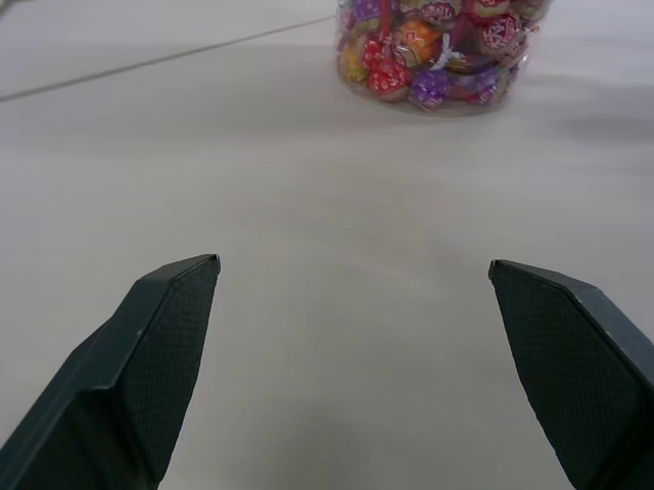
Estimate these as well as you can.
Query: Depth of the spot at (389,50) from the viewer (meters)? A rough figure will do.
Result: Close to 0.24 meters.
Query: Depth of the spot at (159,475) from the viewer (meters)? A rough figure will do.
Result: Close to 0.07 meters.
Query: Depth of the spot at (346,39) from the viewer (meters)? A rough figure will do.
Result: Close to 0.26 meters.
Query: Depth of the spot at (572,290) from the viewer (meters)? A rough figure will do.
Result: Close to 0.07 meters.
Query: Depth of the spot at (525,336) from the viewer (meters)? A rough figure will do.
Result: Close to 0.09 meters.
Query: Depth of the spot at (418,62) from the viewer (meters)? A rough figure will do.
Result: Close to 0.24 meters.
